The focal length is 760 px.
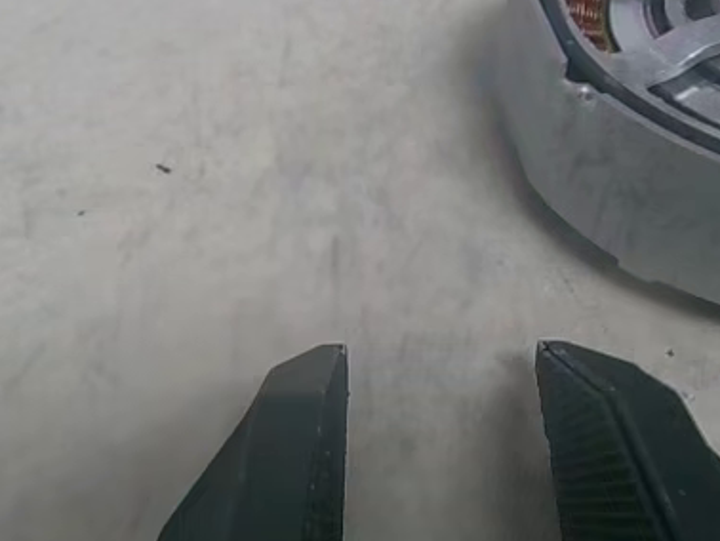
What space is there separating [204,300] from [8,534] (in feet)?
0.121

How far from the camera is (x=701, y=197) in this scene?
8.4 centimetres

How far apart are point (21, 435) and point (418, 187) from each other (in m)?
0.064

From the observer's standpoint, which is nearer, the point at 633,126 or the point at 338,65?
the point at 633,126

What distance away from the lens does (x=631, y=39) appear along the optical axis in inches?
4.05

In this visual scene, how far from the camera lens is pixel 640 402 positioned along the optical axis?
71 mm

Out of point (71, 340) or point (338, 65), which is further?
point (338, 65)

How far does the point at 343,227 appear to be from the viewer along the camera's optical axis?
109mm

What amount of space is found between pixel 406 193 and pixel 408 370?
1.25 inches

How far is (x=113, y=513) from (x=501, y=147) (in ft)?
0.257

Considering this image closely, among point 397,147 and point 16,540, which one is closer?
point 16,540

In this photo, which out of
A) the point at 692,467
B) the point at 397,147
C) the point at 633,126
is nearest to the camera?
the point at 692,467

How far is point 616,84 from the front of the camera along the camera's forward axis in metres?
0.092

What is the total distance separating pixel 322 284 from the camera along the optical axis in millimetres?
102

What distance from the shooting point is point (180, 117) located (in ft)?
0.407

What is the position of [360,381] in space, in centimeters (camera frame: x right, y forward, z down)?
(0.0, 9.1, 1.4)

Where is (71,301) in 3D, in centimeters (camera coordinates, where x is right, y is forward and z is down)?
(-3.9, 10.1, 0.4)

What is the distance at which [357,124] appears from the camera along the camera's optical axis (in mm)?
122

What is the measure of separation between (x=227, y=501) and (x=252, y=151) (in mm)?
69

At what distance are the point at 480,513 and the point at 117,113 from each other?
0.287 ft

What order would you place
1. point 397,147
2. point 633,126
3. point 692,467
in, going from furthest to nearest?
point 397,147 → point 633,126 → point 692,467

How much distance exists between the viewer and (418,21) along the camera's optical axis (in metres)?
0.140

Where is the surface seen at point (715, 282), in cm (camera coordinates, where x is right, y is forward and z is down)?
(4.4, 9.2, 0.2)
